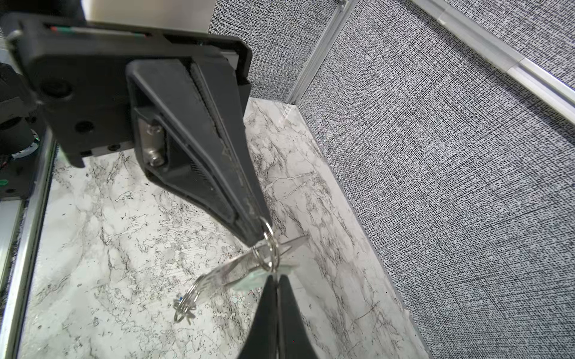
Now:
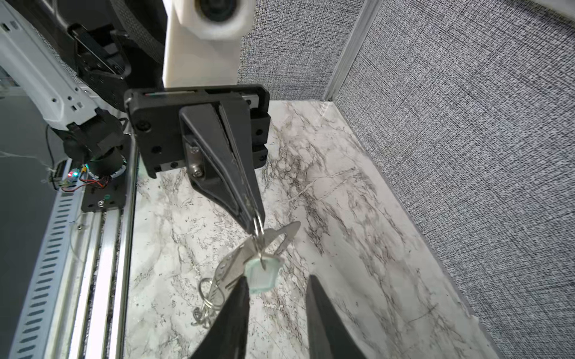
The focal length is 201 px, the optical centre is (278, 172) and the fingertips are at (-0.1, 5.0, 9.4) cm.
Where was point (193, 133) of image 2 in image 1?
[153, 105]
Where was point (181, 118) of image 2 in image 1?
[131, 79]
